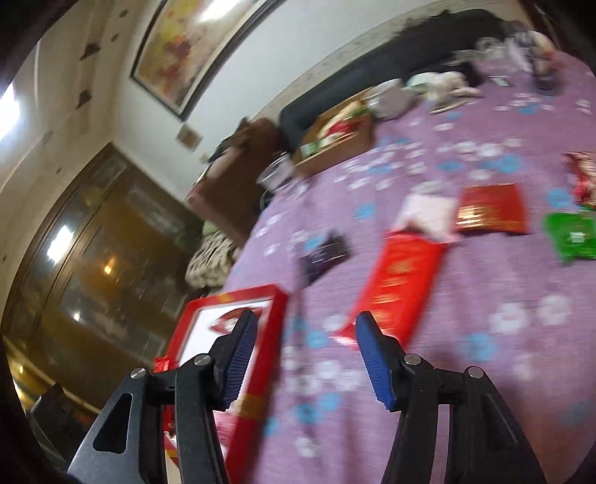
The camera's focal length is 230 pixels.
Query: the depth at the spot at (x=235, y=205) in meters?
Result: about 1.34 metres
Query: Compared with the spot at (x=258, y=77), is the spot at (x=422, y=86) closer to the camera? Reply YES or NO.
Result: YES
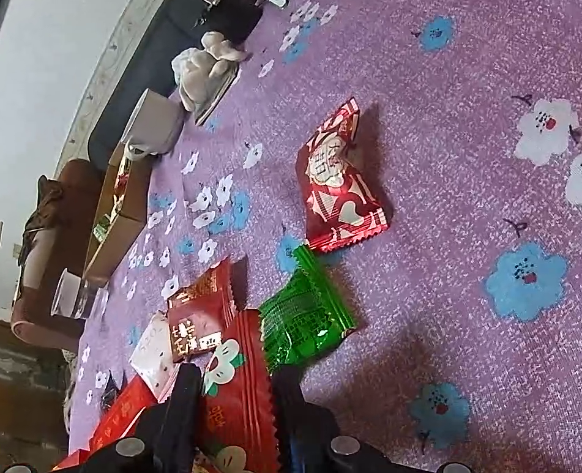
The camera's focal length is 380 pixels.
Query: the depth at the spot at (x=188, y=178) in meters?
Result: about 0.33 metres
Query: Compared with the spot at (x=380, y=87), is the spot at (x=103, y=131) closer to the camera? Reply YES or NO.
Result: NO
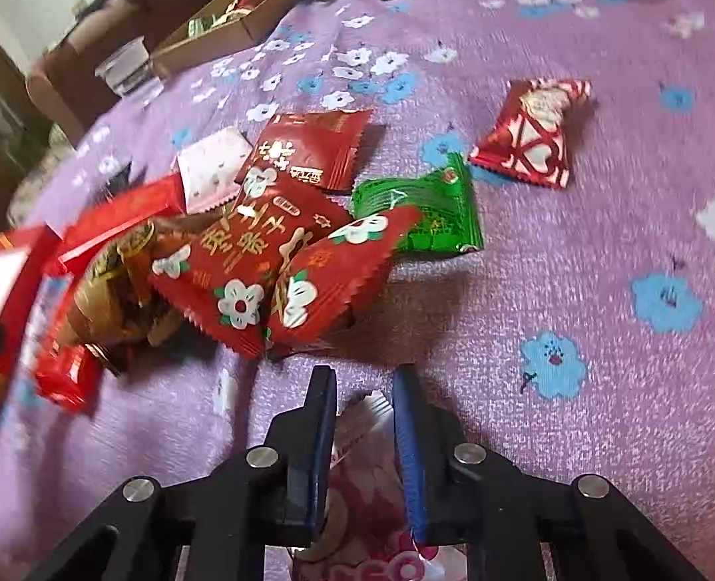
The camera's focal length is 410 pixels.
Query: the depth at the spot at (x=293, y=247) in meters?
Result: about 0.15 metres
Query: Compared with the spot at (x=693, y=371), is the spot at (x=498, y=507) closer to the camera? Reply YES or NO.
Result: YES
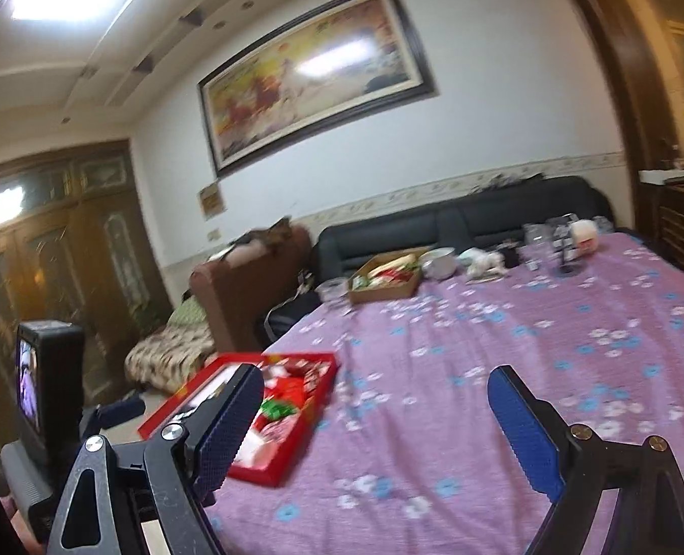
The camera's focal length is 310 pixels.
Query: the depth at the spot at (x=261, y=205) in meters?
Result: about 2.41 metres
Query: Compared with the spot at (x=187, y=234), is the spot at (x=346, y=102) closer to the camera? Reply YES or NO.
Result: YES
